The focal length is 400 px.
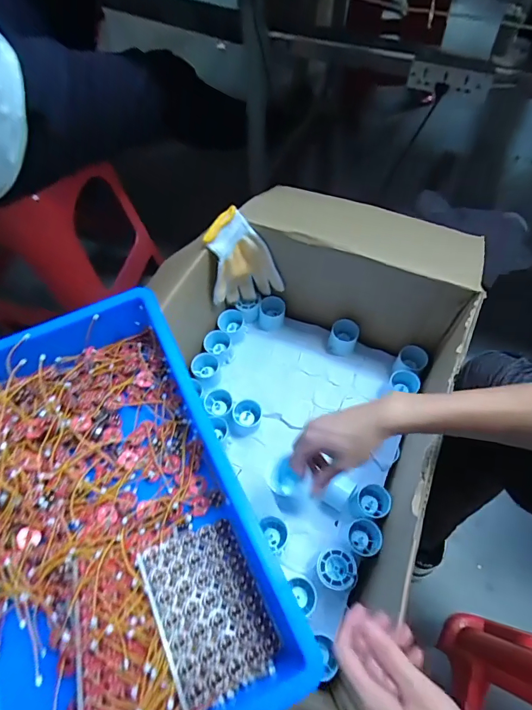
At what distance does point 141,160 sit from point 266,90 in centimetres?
31.2

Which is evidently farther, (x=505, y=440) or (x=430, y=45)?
(x=430, y=45)

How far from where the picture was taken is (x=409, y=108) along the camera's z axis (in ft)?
4.939

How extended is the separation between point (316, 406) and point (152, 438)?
1.152ft

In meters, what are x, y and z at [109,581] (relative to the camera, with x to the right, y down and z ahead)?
(-0.152, 0.221, 0.389)

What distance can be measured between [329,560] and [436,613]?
14.15 inches

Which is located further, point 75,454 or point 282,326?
point 282,326

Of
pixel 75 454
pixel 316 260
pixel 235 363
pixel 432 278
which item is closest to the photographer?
pixel 75 454

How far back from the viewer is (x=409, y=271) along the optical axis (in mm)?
601

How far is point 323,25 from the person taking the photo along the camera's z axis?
2.654ft

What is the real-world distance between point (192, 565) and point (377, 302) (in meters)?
0.505

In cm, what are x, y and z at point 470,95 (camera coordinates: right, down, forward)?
(43.4, -54.9, 86.7)

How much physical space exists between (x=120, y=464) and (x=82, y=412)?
0.260 ft

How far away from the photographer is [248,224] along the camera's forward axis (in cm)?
65.2

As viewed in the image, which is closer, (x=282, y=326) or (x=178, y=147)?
(x=282, y=326)

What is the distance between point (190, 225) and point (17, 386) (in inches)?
30.64

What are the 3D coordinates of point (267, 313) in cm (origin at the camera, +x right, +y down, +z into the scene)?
(0.3, -8.4, 82.7)

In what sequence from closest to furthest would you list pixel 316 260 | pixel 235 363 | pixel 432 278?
pixel 432 278, pixel 316 260, pixel 235 363

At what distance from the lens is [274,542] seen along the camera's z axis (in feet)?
2.025

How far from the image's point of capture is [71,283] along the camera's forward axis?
828 millimetres

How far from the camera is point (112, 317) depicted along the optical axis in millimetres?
498

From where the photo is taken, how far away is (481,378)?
47.3cm

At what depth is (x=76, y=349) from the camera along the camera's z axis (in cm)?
50.8
